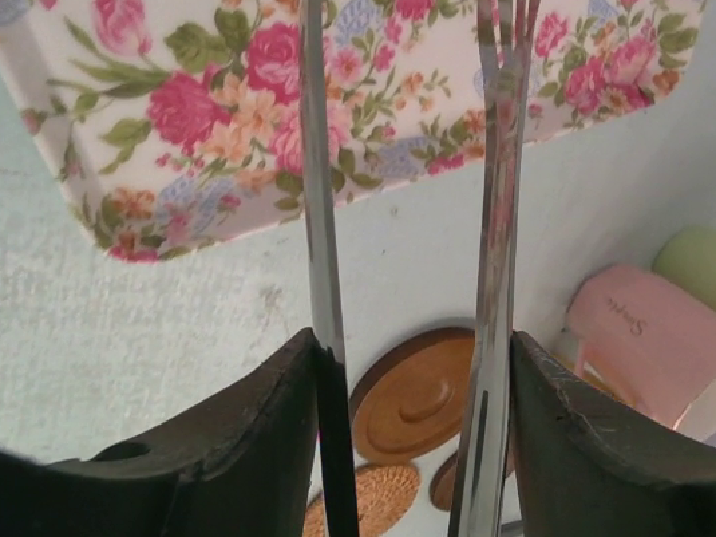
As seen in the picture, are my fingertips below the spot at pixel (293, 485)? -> Nope.
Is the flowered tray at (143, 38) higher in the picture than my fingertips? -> Yep.
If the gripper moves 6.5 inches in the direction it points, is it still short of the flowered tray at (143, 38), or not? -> nope
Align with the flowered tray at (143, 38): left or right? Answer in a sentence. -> To center on the flowered tray at (143, 38), the arm must translate left.
